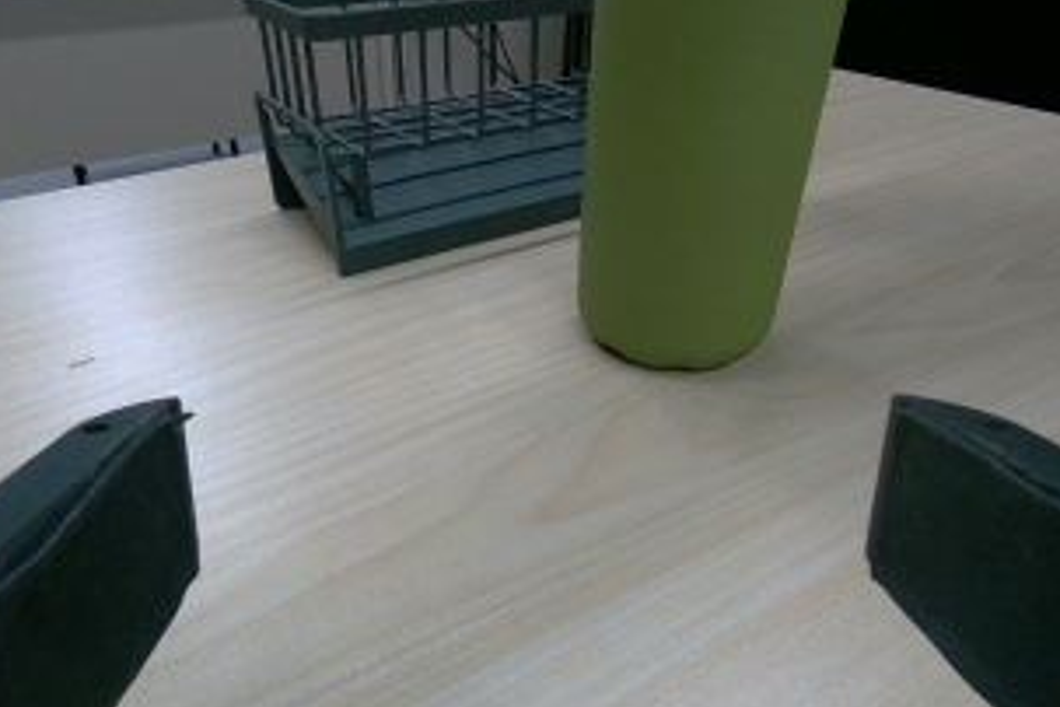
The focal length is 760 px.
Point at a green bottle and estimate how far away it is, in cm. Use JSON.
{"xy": [715, 19], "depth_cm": 19.5}
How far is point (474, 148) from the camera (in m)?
0.384
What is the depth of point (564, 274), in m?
0.325
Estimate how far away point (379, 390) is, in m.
0.253
